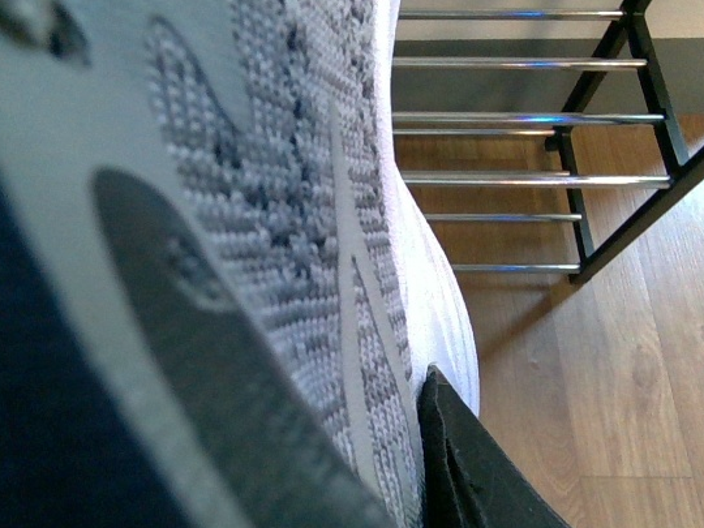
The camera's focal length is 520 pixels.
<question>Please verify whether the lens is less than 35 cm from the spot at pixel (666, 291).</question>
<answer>No</answer>
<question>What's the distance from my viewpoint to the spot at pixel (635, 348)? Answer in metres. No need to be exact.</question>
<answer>0.64 m</answer>
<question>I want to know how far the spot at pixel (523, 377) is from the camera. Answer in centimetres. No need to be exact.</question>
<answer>62 cm</answer>
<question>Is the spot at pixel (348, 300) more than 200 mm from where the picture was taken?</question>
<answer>No</answer>
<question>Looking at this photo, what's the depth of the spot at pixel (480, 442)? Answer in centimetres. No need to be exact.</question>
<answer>7 cm</answer>
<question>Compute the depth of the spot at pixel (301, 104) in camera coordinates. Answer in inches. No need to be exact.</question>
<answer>3 in</answer>
